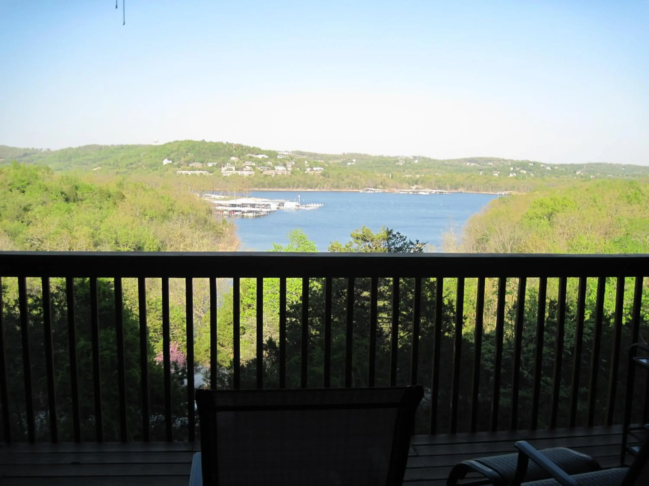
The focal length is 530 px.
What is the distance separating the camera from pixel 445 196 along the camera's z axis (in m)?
7.98

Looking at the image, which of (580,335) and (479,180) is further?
(479,180)

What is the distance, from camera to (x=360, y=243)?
627 cm

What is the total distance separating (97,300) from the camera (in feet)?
8.10

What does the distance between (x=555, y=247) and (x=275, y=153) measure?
17.8ft

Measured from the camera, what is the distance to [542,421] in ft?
16.6

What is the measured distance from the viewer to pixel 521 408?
5.15 metres

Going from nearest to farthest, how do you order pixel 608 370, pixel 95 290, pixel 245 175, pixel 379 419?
1. pixel 379 419
2. pixel 95 290
3. pixel 608 370
4. pixel 245 175

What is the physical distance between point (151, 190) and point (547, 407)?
266 inches

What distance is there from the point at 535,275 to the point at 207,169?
6.58 metres

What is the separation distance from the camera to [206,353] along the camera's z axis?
6453 millimetres

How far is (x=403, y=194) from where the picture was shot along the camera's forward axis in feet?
25.3

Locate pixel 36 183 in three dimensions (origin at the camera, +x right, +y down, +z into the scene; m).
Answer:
(-5.39, -1.12, 9.98)

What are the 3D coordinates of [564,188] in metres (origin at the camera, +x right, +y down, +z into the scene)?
(4.22, -0.95, 9.38)

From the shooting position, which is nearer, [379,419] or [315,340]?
[379,419]

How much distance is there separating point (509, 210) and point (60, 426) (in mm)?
7302

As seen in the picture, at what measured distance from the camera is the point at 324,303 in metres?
2.91

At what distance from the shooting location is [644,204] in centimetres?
991

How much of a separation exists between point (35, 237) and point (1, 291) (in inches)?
300

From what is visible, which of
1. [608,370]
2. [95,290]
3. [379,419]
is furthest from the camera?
[608,370]

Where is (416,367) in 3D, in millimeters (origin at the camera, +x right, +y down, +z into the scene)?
(451, 614, 2615)

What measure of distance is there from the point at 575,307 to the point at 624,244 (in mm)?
5035

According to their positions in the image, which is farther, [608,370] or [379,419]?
[608,370]
